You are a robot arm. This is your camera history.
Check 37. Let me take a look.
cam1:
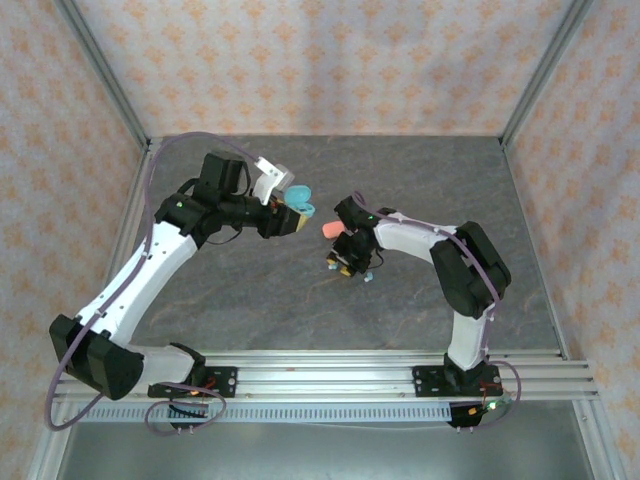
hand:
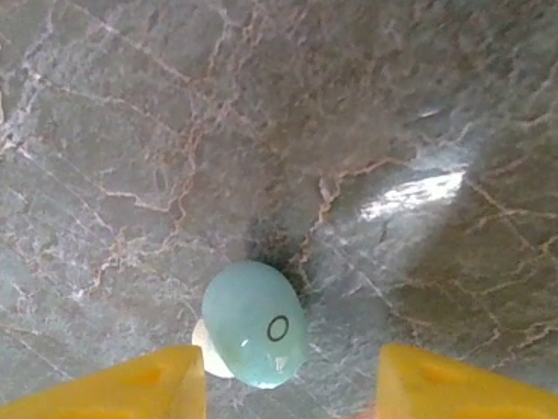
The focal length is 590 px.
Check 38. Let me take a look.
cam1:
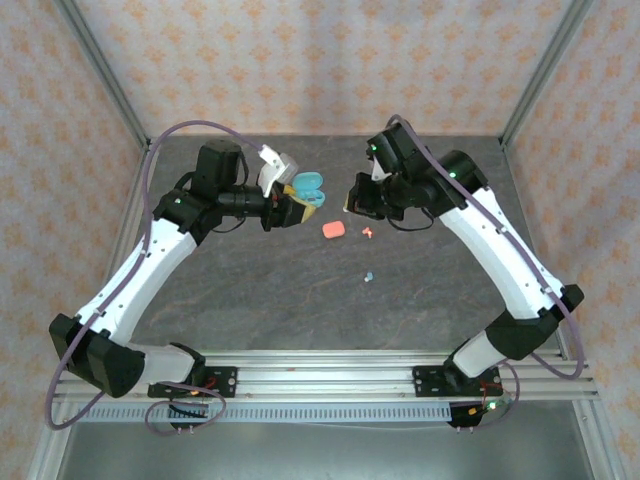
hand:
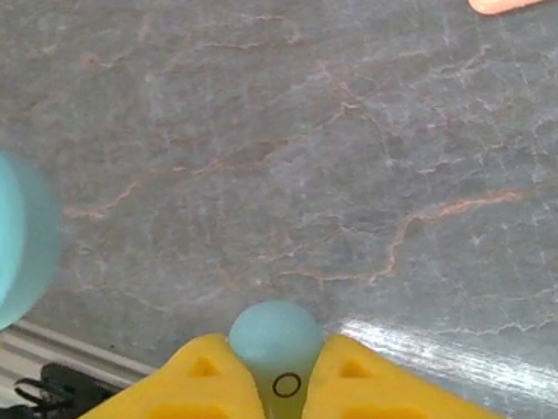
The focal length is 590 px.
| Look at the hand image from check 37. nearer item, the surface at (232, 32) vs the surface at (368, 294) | surface at (232, 32) |
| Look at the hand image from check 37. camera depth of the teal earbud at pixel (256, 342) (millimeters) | 94 |
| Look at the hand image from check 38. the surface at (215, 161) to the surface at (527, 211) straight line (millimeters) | 247 |
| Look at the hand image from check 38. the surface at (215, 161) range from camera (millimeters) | 496 |
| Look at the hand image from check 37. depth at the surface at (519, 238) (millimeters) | 78 |
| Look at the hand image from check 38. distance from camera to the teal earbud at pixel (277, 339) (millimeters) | 87 |
